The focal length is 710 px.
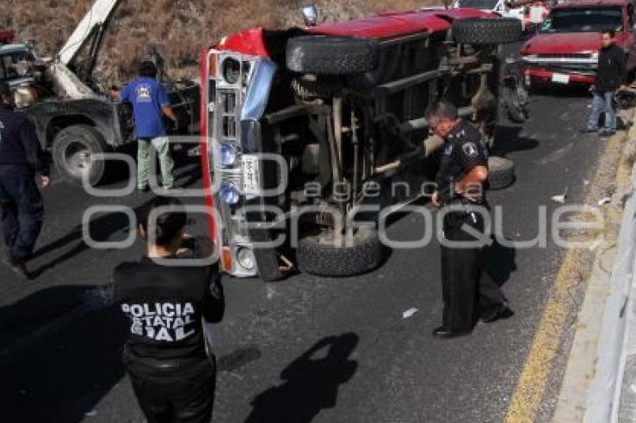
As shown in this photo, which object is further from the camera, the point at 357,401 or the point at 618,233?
the point at 618,233

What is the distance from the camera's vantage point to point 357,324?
538cm

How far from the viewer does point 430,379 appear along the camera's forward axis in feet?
15.0

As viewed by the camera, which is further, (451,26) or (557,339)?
(451,26)

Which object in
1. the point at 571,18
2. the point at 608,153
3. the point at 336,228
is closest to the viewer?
the point at 336,228

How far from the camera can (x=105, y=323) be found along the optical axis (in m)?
5.62

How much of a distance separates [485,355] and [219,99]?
2.90 meters

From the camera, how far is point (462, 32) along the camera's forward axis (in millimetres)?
8012

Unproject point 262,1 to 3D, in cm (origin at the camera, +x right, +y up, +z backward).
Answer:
(-228, 873, -2932)

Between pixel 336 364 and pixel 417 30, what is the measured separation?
407 centimetres

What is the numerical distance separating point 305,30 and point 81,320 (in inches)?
125

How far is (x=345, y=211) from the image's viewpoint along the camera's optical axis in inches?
255

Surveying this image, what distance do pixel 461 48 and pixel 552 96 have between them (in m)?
7.79

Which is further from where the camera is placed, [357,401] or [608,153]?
[608,153]

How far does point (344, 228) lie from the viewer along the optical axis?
21.1 feet

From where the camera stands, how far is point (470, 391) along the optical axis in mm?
4405

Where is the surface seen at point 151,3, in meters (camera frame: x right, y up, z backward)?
(-5.70, 7.13, -24.19)

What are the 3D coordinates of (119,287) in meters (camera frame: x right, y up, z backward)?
(-0.86, -0.33, -3.09)

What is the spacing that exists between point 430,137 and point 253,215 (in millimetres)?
2883

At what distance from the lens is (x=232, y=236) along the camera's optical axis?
19.8ft

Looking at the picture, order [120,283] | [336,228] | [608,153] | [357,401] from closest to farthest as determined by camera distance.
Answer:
[120,283] → [357,401] → [336,228] → [608,153]

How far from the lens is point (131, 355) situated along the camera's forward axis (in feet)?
10.7

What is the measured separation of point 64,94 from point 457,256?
8.34m
